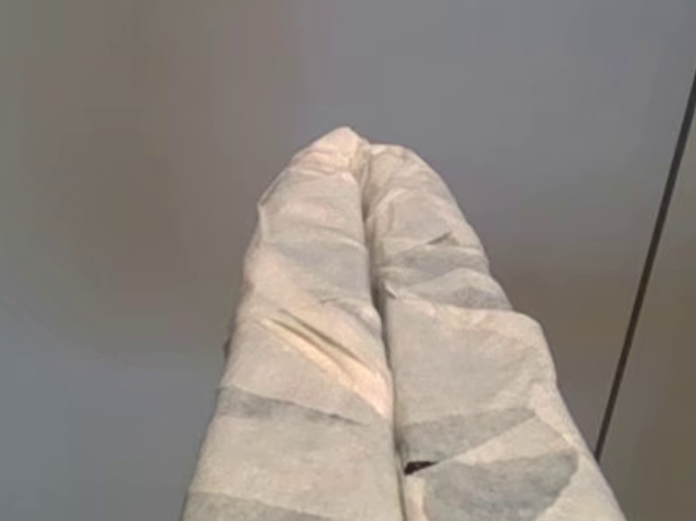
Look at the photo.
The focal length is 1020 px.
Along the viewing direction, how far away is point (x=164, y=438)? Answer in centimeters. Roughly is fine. 67 cm.
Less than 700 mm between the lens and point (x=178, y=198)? Yes.
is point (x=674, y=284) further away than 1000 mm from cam No.
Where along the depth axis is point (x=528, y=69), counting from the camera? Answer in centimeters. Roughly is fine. Roughly 47 cm.
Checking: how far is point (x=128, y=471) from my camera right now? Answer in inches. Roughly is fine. Approximately 27 in.
